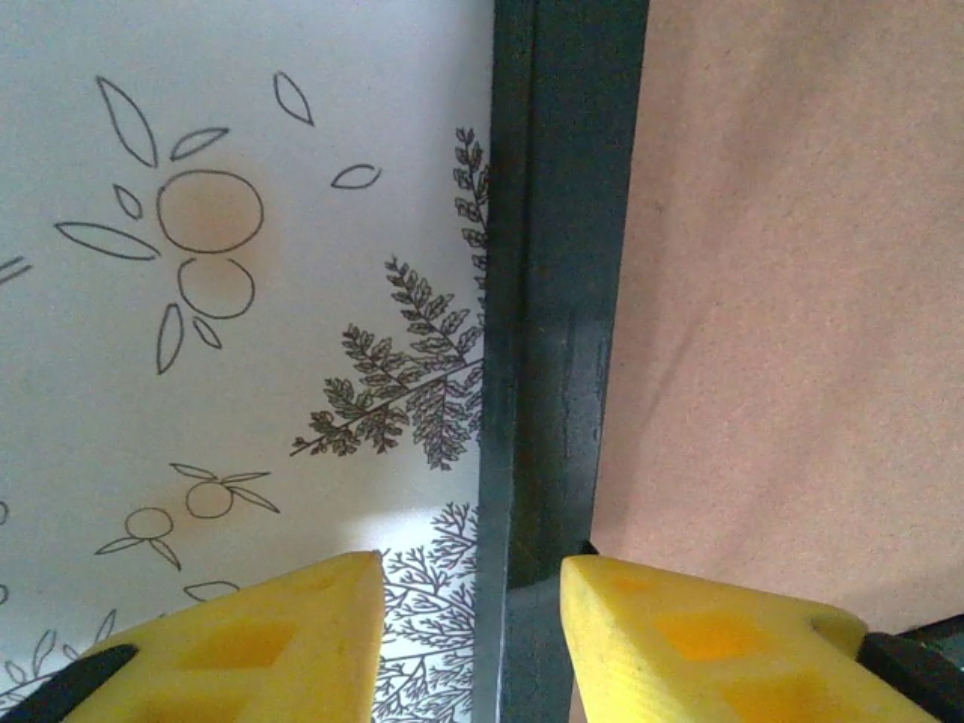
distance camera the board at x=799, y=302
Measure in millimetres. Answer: 110 mm
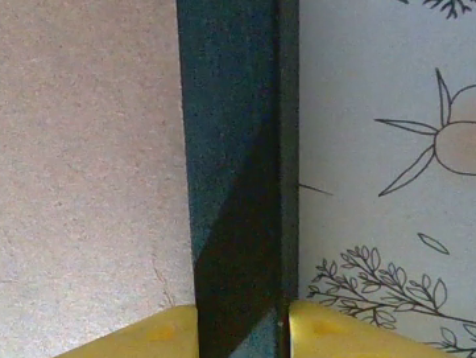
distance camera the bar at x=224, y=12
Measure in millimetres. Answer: 80 mm
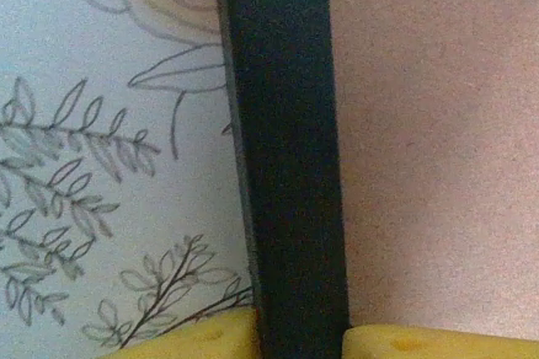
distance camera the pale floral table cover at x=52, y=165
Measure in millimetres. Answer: 78 mm
